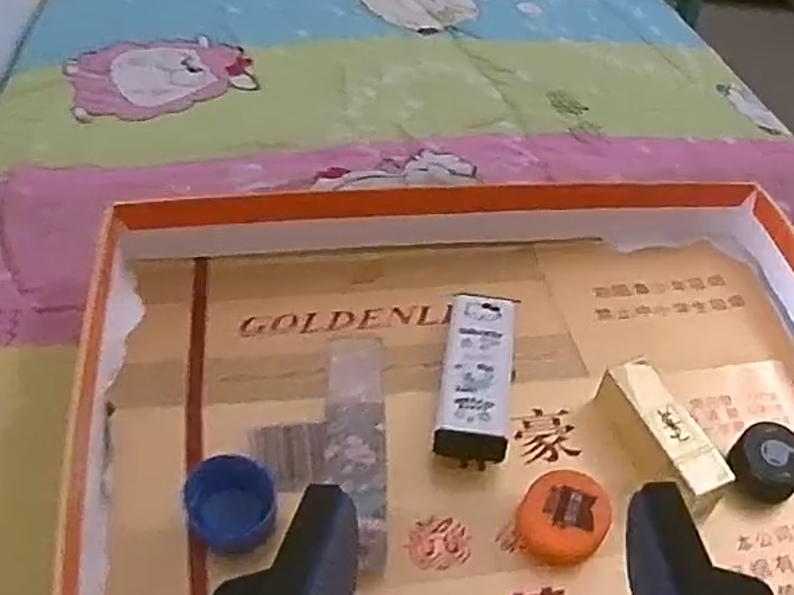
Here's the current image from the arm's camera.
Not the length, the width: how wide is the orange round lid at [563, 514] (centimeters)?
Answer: It's about 3.0 centimeters across.
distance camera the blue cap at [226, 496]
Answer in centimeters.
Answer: About 24.8 centimeters from the camera.
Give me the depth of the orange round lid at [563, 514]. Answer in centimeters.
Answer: Roughly 26.0 centimeters.
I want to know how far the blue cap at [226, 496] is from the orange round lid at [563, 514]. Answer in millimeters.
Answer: Just about 108 millimeters.
